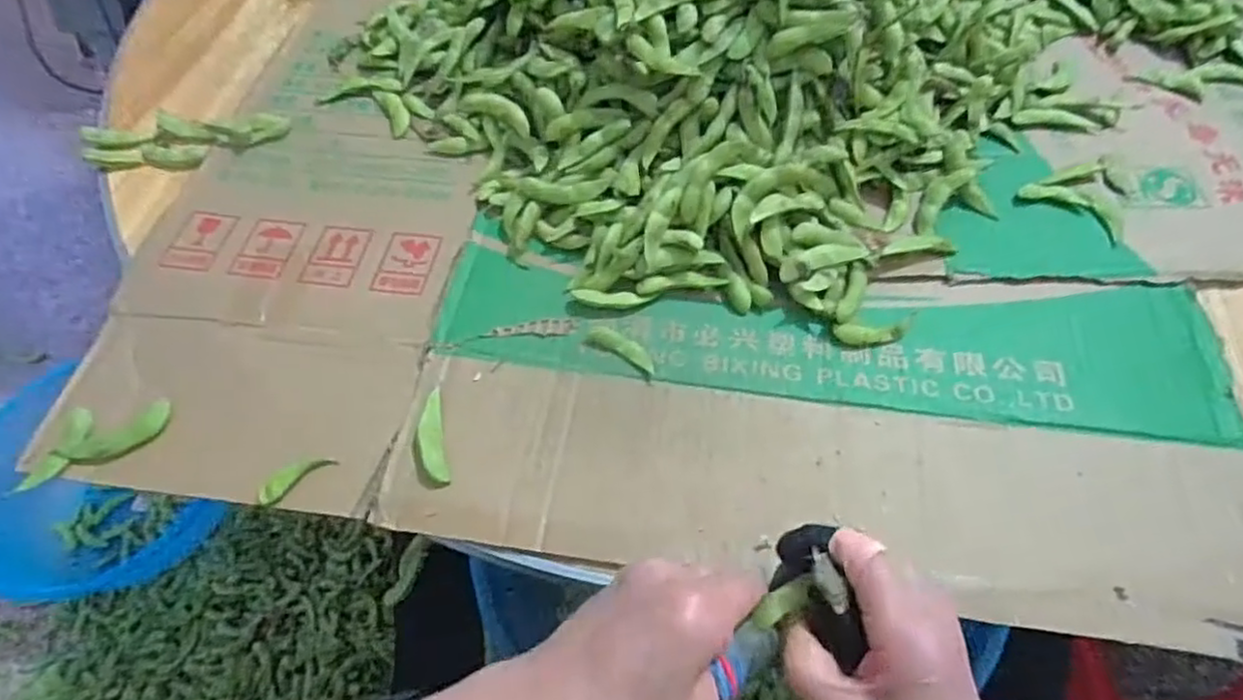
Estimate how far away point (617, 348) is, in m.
0.438
